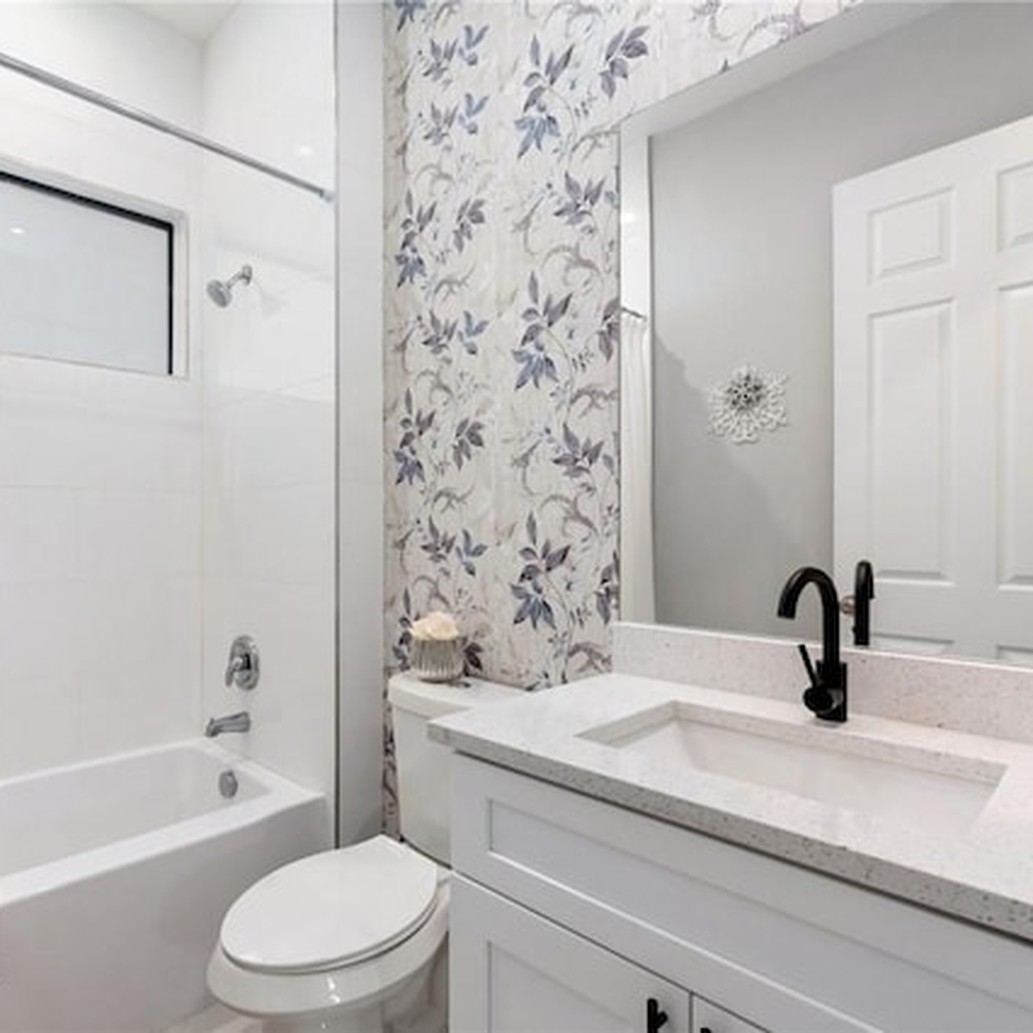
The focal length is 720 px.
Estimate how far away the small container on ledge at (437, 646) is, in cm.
160.8
